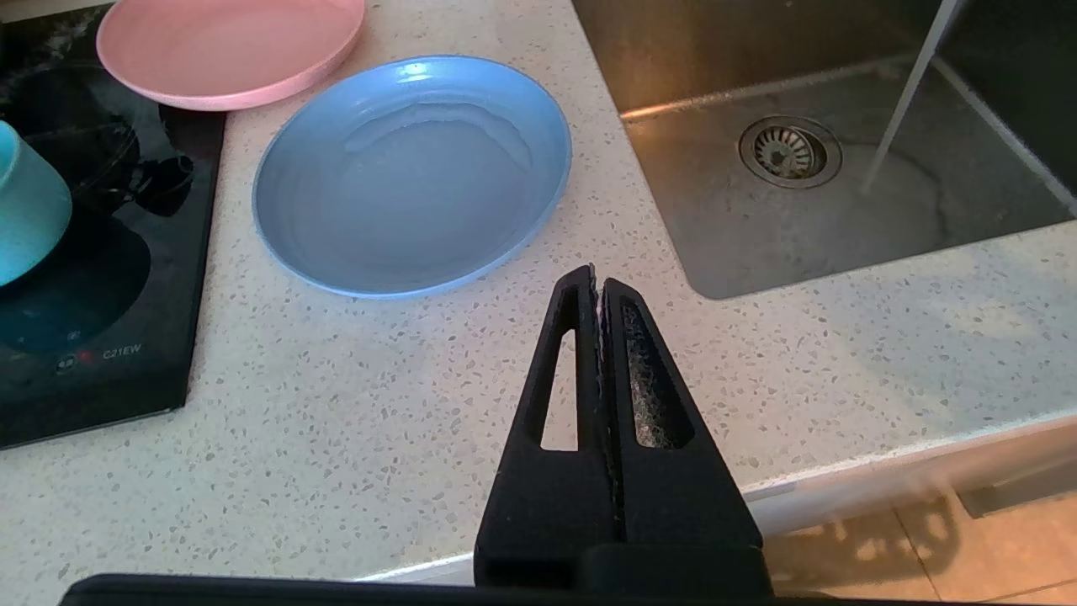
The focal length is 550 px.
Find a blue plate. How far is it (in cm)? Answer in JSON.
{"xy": [413, 171], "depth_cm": 37.6}
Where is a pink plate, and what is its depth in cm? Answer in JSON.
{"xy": [214, 55], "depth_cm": 45.5}
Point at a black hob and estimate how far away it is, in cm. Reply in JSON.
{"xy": [98, 312], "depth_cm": 32.9}
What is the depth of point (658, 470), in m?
0.08
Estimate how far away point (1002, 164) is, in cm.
61.9
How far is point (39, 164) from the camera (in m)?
0.35
